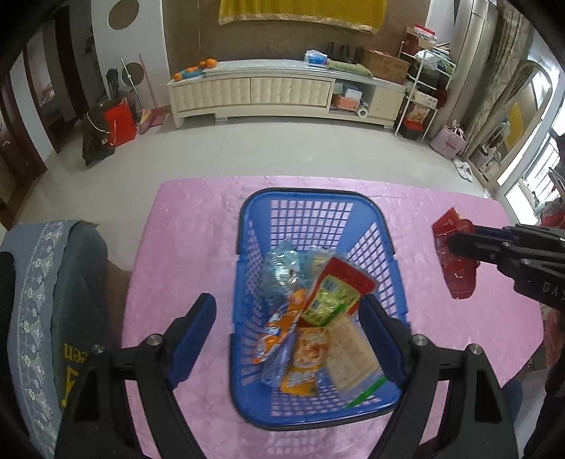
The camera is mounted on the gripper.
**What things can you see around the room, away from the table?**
There is a low cream cabinet, some orange round items, a metal shelf rack, a red bag, a yellow cloth and a pair of white slippers.

**So how far away from us is the blue plastic lattice basket located at (310, 218) in this picture? Tell me briefly.**
The depth is 29.4 centimetres.

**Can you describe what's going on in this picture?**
A gripper's dark jaws reach over a table with a pink cover, where a container holds several colorful packets. Another black gripper on the right is holding up a reddish packet. Behind the table are a pale floor, a low cream cabinet and a rack of household items.

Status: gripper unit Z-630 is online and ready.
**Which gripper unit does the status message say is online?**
Z-630

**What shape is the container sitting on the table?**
Rectangular with rounded corners

